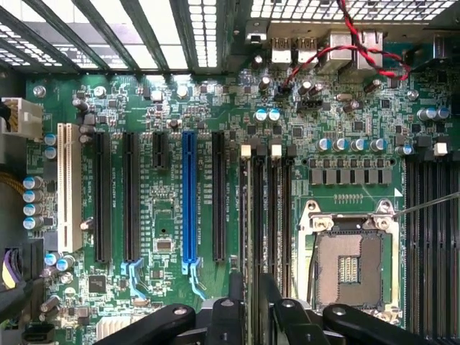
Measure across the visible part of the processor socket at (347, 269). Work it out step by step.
Actual size ≈ 4.9 cm
Endpoints: (316, 269), (380, 269)
Size in the image = 380 - 316 = 64 px
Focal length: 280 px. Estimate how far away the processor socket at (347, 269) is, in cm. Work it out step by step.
Distance from the camera = focal length * actual size / size in the image = 280 * 4.9 / 64 = 21.4 cm
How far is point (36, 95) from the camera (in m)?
0.20
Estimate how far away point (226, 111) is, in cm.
20.5
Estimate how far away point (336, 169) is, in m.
0.20
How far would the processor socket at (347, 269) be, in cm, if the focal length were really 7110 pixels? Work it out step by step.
Distance from the camera = focal length * actual size / size in the image = 7110 * 4.9 / 64 = 544.4 cm
